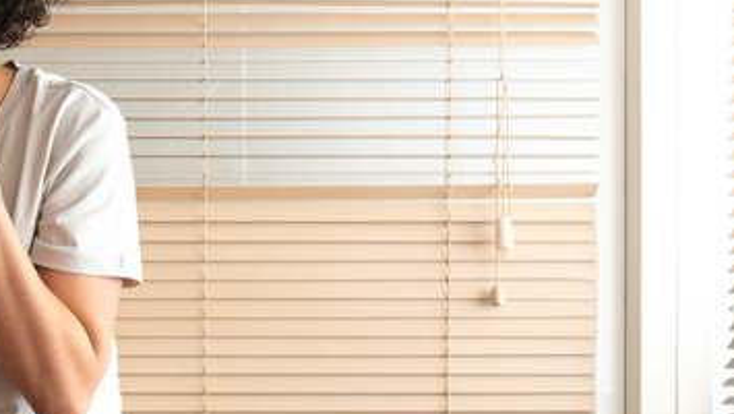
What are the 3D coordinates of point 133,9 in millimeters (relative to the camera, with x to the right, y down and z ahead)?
(-331, -281, 2019)

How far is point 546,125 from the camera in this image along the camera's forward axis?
6.87 ft

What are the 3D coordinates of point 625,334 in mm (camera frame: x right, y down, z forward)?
(369, 183, 2116)

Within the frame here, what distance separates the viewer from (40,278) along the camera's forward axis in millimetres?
1567

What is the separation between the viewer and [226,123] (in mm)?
2033

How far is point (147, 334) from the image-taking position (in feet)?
6.57

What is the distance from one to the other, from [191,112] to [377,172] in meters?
0.28

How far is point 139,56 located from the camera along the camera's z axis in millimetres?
2018

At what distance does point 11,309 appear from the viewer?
149 centimetres

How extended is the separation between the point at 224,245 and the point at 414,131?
0.32 m

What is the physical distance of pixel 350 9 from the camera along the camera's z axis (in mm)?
2051

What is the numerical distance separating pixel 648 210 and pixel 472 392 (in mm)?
356

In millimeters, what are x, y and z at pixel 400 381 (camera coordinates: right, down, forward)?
(46, 247, 2044)

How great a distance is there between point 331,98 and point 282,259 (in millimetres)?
239

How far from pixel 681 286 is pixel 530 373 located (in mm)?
244

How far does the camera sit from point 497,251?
2062 mm

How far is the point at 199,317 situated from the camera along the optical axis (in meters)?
2.01

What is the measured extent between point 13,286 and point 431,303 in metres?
0.73
